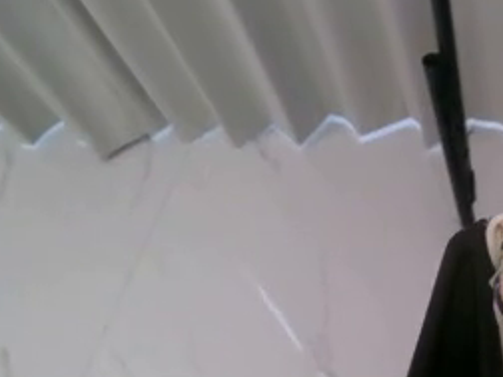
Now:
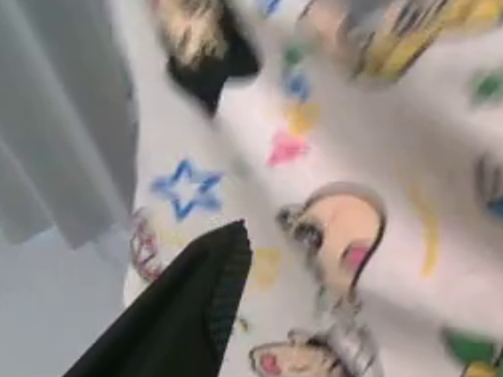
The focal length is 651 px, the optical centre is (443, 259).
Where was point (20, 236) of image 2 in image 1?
[191, 135]
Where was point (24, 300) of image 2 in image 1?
[197, 196]
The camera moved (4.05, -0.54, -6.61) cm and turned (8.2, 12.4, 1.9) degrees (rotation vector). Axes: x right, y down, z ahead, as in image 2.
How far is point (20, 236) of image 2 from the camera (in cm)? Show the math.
Match in image 1: (191, 135)
Lens distortion: too large to triangulate
Depth: about 166.0 cm
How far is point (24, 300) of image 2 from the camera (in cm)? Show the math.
Match in image 1: (197, 196)
Lens distortion: too large to triangulate
Depth: about 156.6 cm
